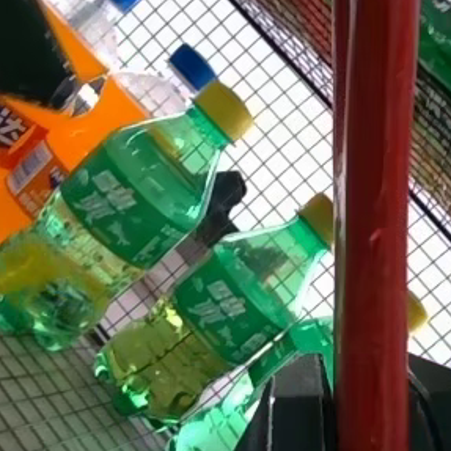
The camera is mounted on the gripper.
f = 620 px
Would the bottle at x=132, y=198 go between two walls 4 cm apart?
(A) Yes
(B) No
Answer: (B)
